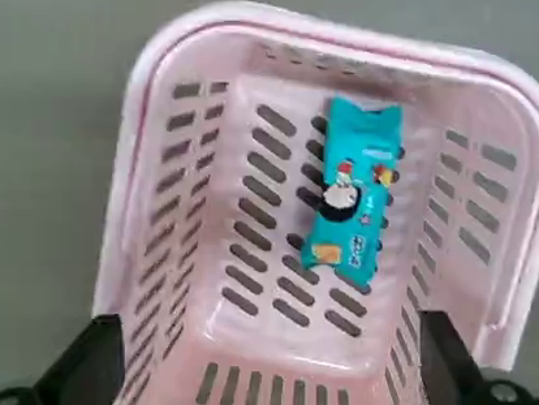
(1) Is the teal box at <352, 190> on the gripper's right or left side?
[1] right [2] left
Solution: 1
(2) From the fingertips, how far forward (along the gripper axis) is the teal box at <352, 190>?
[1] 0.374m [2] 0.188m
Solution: 2
